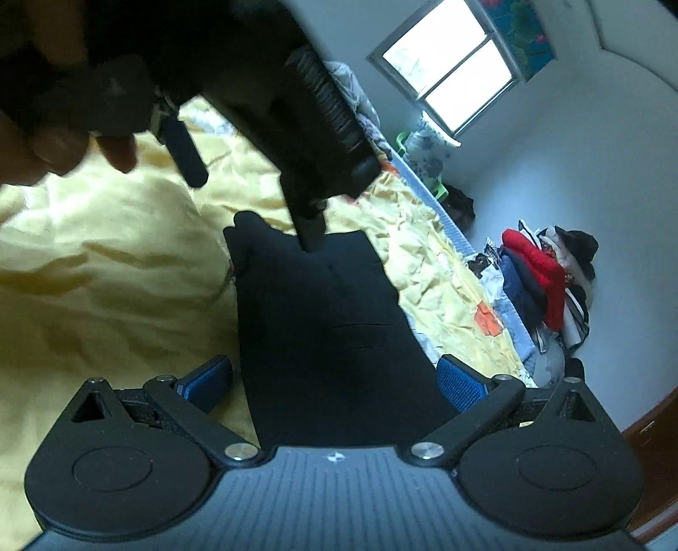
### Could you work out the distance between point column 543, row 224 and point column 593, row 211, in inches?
Estimated: 18.2 in.

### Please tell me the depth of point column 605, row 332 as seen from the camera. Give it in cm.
I'd estimate 165.0 cm.

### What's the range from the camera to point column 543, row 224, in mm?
The camera is 2146 mm from point column 543, row 224.

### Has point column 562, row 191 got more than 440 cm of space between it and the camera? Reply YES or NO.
NO

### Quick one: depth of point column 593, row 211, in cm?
Depth: 185.1 cm.

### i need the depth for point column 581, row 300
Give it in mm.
I'd say 1615 mm.

